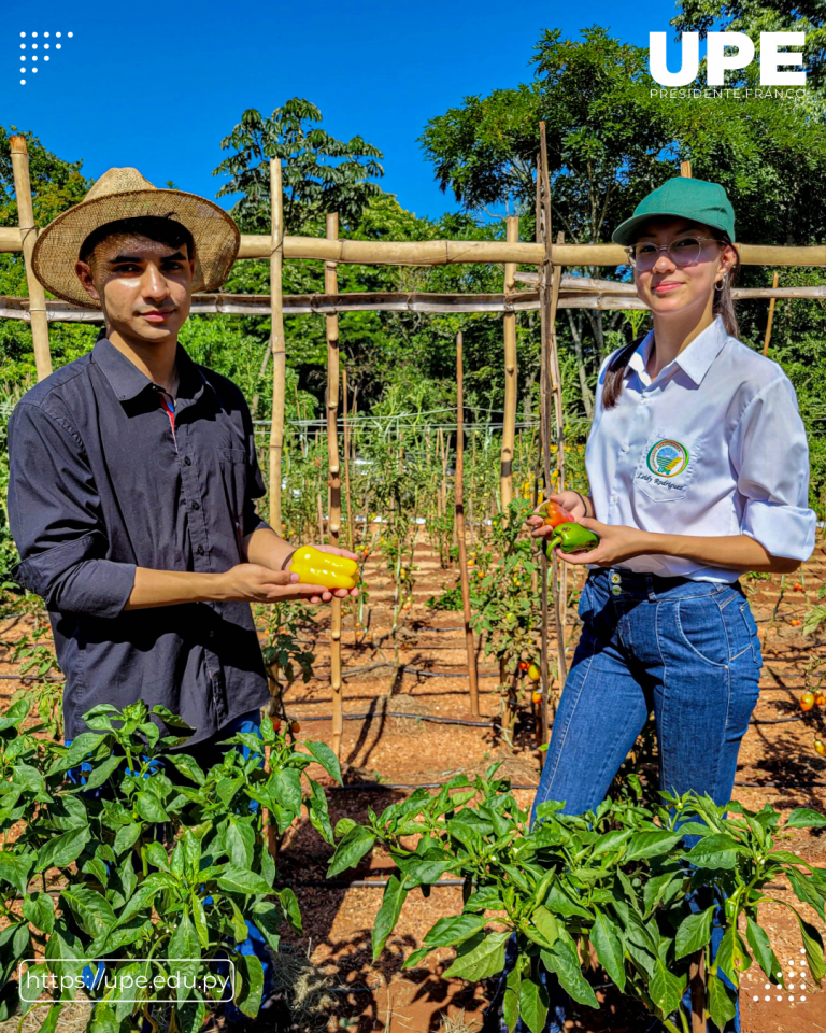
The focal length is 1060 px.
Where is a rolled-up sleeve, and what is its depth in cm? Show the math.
Position in the image: (60, 518)
Edges: (24, 401), (90, 612)
Span in pixels = sqrt((90 - 24)**2 + (612 - 401)**2) = 221 px
Physical span ~ 33.5 cm
Distance = focal length * physical span / span in pixels = 1060 * 33.5 / 221 = 160.7 cm
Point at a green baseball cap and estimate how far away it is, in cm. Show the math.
Position in the image: (682, 206)
Edges: (616, 227), (728, 199)
Span in pixels = sqrt((728 - 616)**2 + (227 - 199)**2) = 115 px
Physical span ~ 18.1 cm
Distance = focal length * physical span / span in pixels = 1060 * 18.1 / 115 = 166.8 cm
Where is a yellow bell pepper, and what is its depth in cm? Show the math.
Position in the image: (324, 568)
Edges: (292, 560), (357, 578)
Span in pixels = sqrt((357 - 292)**2 + (578 - 560)**2) = 67 px
Physical span ~ 11.2 cm
Distance = focal length * physical span / span in pixels = 1060 * 11.2 / 67 = 177.2 cm
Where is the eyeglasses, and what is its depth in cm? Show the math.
Position in the image: (672, 250)
Edges: (628, 258), (722, 243)
Span in pixels = sqrt((722 - 628)**2 + (258 - 243)**2) = 95 px
Physical span ~ 15.1 cm
Distance = focal length * physical span / span in pixels = 1060 * 15.1 / 95 = 168.5 cm
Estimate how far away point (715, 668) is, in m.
1.659
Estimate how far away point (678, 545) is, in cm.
163.0
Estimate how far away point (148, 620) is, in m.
1.702
